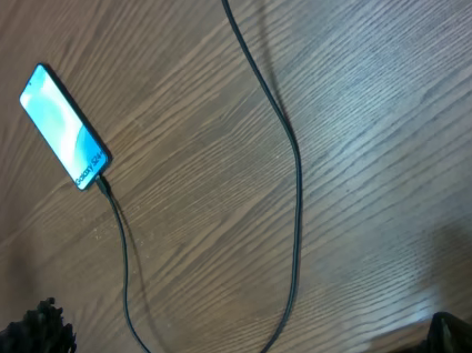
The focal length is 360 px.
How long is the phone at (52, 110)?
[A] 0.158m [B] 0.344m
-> [A] 0.158m
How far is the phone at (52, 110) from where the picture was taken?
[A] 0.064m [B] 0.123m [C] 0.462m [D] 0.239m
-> [C] 0.462m
